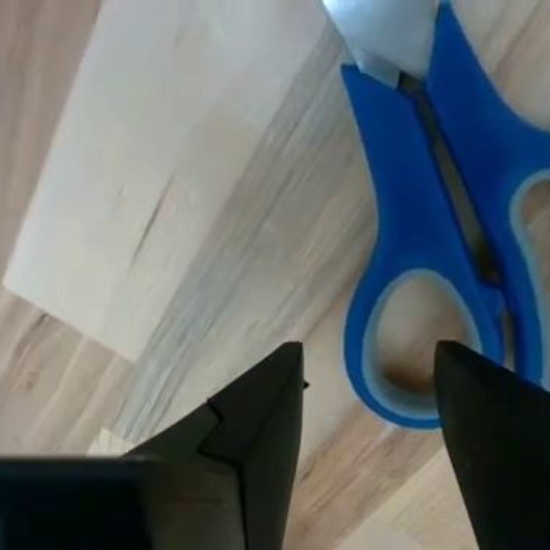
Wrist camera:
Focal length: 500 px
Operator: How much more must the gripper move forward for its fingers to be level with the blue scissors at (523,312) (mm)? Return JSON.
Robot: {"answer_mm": 7}
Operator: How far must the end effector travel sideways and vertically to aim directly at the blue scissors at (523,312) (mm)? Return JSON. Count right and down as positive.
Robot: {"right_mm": 35, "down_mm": -10}
